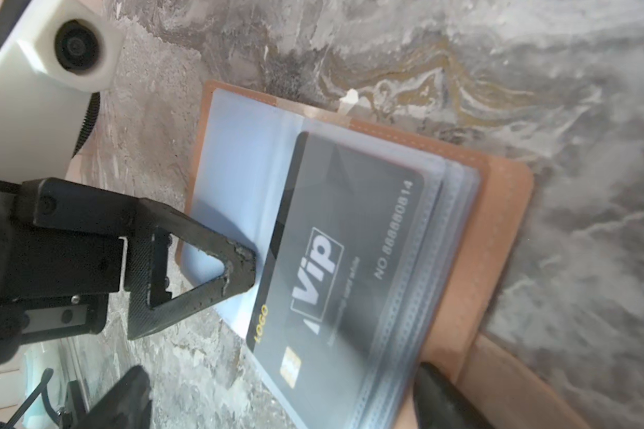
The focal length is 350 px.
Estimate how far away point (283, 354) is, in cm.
13.2
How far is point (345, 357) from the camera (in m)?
0.110
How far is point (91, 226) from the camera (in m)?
0.162
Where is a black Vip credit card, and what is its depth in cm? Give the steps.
Pixel: (351, 196)
Opposite edges: (288, 401), (363, 153)
Size in pixels = sqrt((363 - 288)^2 + (401 - 153)^2) = 259 px
Actual size ≈ 8.9 cm
Depth = focal length * actual size / size in pixels = 350 * 8.9 / 259 = 12.0 cm
